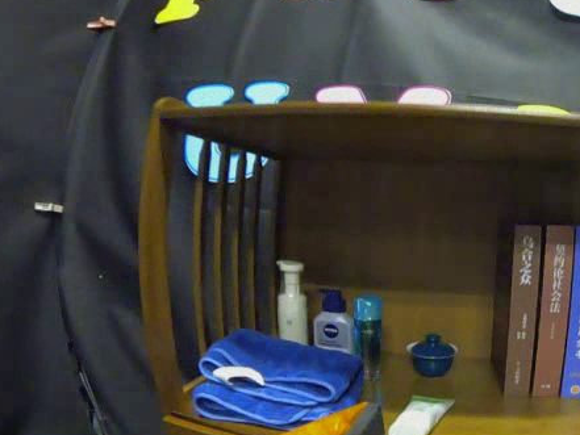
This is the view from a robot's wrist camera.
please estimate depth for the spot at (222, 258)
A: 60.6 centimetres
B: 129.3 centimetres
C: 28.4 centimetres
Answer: A
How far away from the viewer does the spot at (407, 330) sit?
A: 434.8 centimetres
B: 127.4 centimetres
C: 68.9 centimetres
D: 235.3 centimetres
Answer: C
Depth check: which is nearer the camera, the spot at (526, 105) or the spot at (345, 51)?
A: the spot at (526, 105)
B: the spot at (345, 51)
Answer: A
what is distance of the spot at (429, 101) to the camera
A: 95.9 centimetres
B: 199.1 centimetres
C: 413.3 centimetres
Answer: A
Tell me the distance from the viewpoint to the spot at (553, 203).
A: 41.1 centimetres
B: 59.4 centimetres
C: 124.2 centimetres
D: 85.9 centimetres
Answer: B
